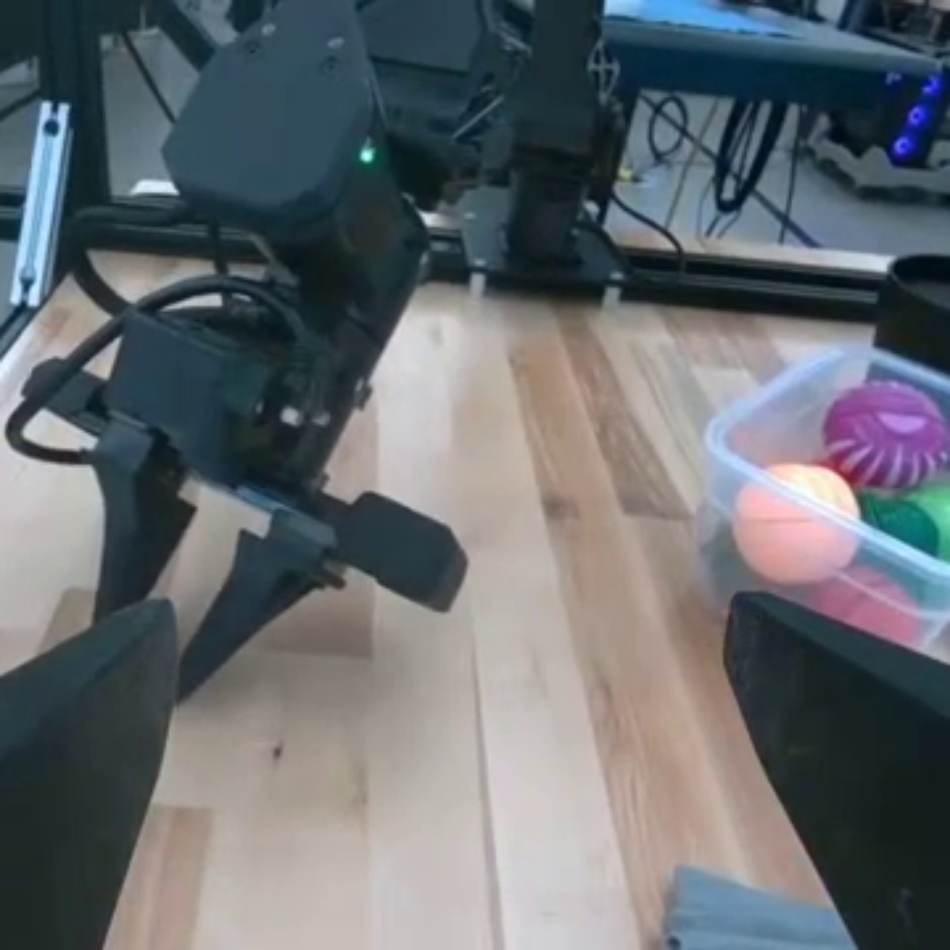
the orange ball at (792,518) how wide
Width-wise, the orange ball at (792,518) comes in at 4.7 cm.
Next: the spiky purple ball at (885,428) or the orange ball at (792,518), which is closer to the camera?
Comparing the spiky purple ball at (885,428) and the orange ball at (792,518), the smaller distance from the camera belongs to the orange ball.
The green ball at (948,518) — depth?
The estimated depth of the green ball at (948,518) from the camera is 39.3 cm.
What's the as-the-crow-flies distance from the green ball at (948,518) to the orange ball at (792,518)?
From the green ball at (948,518) to the orange ball at (792,518) it is 11.6 cm.
